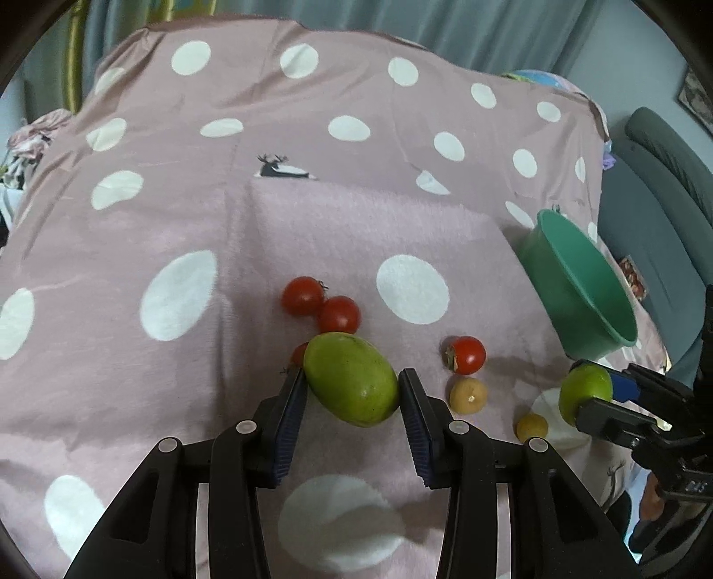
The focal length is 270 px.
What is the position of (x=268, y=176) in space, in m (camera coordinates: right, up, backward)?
(-0.094, 0.141, -0.269)

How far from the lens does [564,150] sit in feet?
1.405

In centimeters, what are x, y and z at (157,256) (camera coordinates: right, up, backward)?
(-15.3, 3.7, -17.1)

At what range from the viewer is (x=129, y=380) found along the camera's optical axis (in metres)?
0.122

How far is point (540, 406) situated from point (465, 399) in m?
0.094

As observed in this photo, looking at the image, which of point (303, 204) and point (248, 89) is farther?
point (248, 89)

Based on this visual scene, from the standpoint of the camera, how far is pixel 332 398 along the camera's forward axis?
10.1 cm

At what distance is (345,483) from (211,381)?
3.69 inches

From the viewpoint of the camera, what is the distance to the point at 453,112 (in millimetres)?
427

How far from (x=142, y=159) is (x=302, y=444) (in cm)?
36.5

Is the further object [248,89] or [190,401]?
[248,89]

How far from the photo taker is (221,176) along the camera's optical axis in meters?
0.250

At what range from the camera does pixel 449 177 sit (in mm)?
390

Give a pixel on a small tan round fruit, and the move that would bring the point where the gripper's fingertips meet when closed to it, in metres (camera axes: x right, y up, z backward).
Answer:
(467, 395), offset (0.076, -0.026, -0.035)

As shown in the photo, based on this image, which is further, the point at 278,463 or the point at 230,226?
the point at 230,226

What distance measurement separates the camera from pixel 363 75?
36.4 centimetres

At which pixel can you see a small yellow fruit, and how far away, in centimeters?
(532, 426), 16.3 centimeters

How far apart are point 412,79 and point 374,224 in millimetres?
396

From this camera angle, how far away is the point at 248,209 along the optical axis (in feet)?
0.653

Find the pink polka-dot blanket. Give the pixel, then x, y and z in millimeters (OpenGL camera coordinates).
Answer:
(187, 214), at (-143, 77, -196)
